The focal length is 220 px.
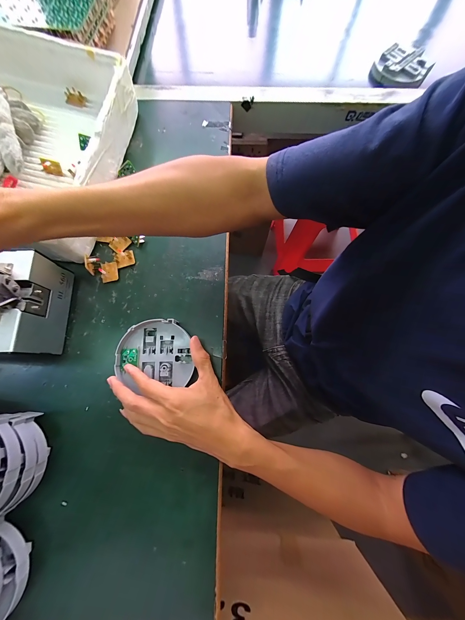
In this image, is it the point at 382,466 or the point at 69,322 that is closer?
the point at 69,322

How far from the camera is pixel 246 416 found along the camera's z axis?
502 mm

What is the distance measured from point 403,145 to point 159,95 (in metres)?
0.484

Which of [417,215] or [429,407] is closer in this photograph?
[417,215]

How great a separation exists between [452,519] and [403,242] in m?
0.292

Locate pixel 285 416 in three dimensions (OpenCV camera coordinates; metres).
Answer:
(0.116, 0.235, 0.481)

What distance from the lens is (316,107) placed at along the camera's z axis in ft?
1.418

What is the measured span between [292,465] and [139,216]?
32.6 cm

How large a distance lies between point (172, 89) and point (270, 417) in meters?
0.696

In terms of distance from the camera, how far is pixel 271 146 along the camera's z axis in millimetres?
690

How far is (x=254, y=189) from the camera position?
0.238m

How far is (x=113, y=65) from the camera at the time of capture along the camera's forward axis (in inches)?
13.35

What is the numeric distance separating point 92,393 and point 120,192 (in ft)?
0.852

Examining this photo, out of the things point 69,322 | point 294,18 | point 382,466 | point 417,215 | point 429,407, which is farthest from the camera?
point 382,466

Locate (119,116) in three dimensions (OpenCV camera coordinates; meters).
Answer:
(-0.182, -0.312, 0.352)

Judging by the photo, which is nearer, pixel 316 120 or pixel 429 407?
pixel 429 407

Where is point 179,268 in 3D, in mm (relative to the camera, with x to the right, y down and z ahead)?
(-84, -66, 346)

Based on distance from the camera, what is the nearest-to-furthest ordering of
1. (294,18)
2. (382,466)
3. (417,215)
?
(417,215)
(294,18)
(382,466)

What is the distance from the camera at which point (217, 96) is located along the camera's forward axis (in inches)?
17.53

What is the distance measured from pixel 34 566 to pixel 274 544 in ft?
1.320

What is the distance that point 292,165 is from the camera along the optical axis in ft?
0.695

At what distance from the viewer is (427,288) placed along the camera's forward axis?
0.202m

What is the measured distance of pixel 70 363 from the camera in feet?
1.012
